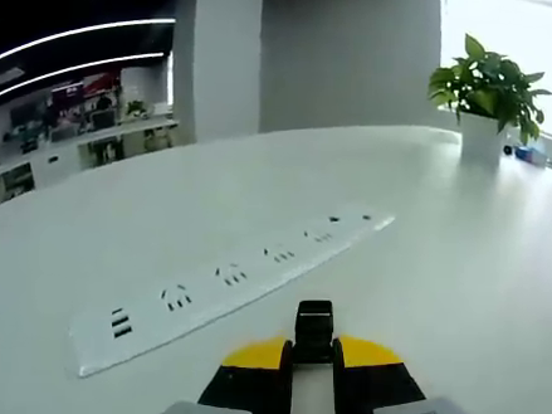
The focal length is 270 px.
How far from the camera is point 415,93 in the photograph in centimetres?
187.3

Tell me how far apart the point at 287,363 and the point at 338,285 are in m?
0.093

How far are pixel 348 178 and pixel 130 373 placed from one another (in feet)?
1.190

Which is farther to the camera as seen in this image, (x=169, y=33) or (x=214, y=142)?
(x=169, y=33)

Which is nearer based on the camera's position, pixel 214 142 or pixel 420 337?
pixel 420 337

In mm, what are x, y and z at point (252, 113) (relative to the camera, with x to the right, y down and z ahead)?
(-243, -895, 2459)

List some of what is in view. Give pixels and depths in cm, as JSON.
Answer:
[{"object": "potted plant", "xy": [485, 101], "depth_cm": 45.2}, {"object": "bench", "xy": [496, 263], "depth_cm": 17.1}, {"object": "long white socket strip", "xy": [230, 283], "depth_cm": 17.6}]

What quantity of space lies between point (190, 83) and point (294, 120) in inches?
53.63

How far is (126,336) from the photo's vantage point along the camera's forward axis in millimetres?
128

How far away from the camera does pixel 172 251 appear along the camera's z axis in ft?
0.708

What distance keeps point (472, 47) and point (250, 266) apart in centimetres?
83.6

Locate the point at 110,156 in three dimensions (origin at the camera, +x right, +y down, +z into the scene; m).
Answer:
(-2.777, -0.843, 3.754)

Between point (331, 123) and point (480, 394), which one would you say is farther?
point (331, 123)

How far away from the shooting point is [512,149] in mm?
775

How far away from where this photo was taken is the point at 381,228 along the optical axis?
0.241 m

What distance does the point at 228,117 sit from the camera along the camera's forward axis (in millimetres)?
2339

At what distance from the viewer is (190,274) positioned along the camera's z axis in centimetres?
18.6

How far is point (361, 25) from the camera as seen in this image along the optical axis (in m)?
2.012
